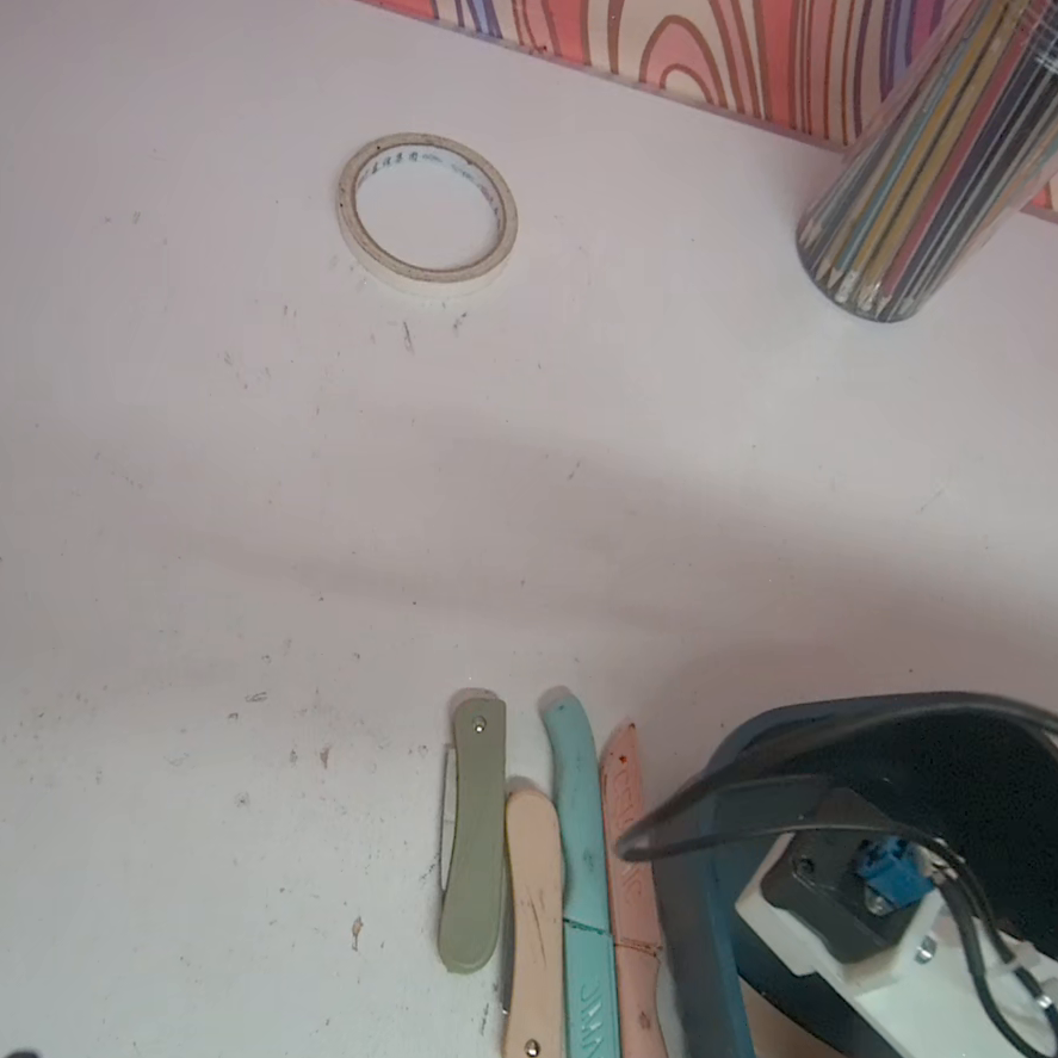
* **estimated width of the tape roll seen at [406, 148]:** 92 mm.
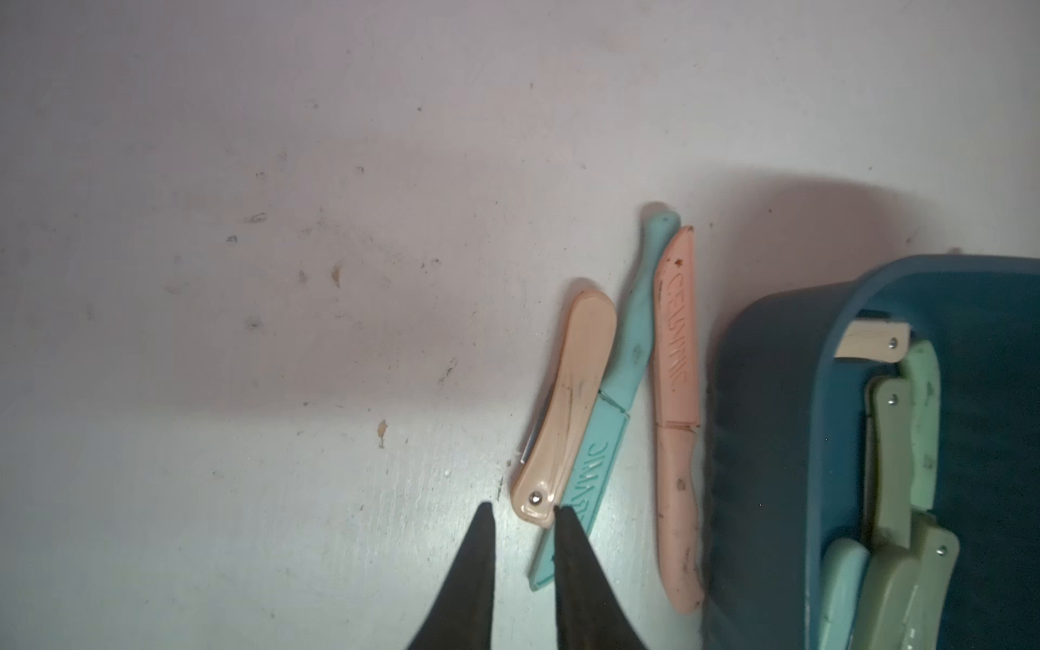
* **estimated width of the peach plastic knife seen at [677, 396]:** 20 mm.
